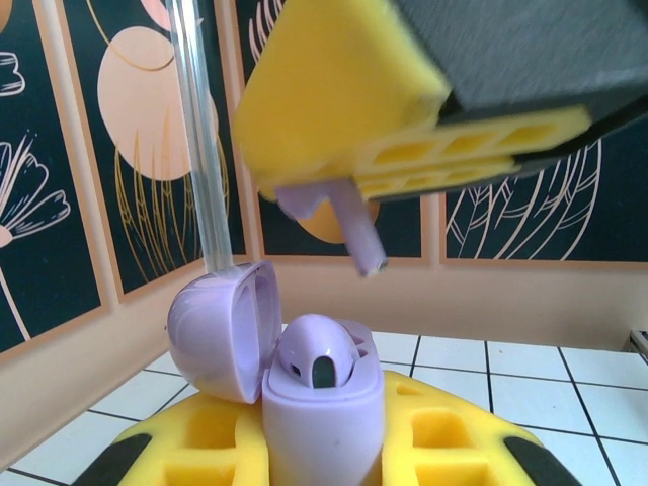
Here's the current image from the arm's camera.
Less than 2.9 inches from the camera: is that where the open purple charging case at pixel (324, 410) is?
yes
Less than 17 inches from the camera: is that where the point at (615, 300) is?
no
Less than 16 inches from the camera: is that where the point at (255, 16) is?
no
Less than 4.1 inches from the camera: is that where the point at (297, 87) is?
yes
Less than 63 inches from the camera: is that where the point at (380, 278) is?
yes
